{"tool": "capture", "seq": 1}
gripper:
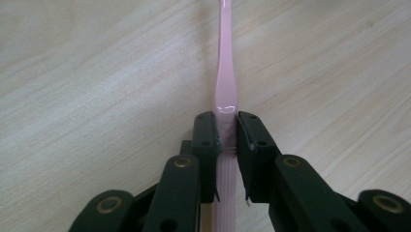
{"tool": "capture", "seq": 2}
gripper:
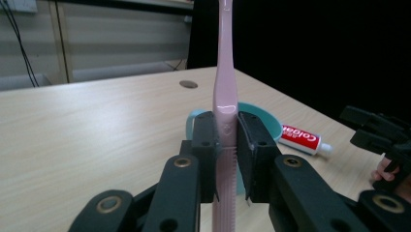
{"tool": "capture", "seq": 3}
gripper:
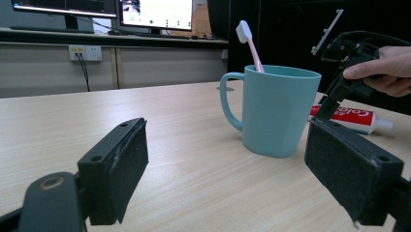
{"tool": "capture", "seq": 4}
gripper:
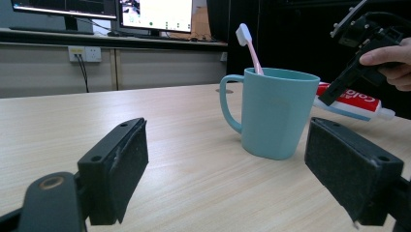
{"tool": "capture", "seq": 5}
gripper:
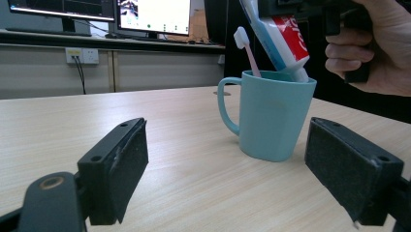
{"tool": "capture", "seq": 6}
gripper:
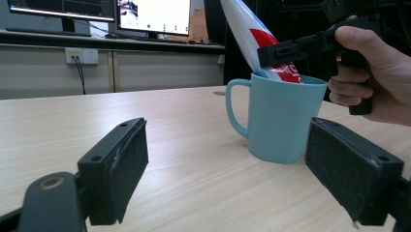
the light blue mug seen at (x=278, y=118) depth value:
23 cm
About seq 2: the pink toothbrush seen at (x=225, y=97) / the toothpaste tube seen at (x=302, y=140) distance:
33 cm
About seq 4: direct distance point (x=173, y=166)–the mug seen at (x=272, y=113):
12 cm
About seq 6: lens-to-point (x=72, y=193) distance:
5 cm
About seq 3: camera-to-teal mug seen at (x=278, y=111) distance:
23 cm
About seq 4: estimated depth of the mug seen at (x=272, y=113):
23 cm
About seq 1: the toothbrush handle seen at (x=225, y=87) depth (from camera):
10 cm
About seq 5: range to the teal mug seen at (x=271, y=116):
24 cm
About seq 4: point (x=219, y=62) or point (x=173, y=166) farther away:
Point (x=219, y=62)
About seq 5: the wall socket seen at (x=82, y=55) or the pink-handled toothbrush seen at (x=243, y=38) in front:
The pink-handled toothbrush
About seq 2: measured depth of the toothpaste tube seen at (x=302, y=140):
38 cm
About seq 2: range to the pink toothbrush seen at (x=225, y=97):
10 cm
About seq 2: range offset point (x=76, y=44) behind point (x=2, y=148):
100 cm
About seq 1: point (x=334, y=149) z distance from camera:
14 cm
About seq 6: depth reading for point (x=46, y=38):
101 cm
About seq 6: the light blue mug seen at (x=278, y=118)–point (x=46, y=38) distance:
122 cm
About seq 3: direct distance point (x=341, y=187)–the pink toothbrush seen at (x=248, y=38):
25 cm
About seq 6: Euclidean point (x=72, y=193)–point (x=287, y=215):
18 cm
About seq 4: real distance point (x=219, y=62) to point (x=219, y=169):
173 cm
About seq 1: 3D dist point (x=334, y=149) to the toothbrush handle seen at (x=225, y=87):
10 cm
